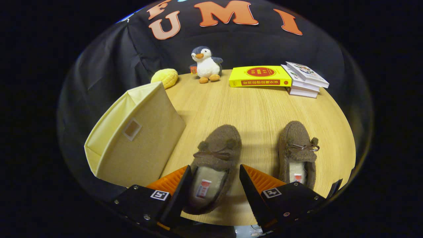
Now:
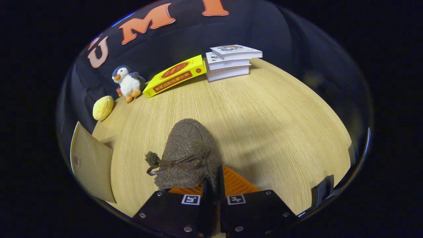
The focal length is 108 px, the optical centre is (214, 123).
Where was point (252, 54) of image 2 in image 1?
[323, 83]
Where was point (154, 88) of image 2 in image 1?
[242, 81]
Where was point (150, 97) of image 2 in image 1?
[233, 87]
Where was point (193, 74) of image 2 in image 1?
[280, 84]
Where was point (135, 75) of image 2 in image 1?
[218, 61]
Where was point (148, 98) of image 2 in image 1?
[232, 87]
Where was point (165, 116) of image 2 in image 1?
[258, 110]
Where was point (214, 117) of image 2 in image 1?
hidden
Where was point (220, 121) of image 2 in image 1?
hidden
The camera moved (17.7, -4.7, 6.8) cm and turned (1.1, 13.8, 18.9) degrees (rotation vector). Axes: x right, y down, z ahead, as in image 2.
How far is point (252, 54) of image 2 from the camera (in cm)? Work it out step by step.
Same point in image 1: (323, 83)
Lens distortion: too large to triangulate
Depth ~ 28.6 cm
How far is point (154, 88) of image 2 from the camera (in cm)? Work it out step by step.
Same point in image 1: (242, 81)
Lens distortion: too large to triangulate
Depth ~ 34.2 cm
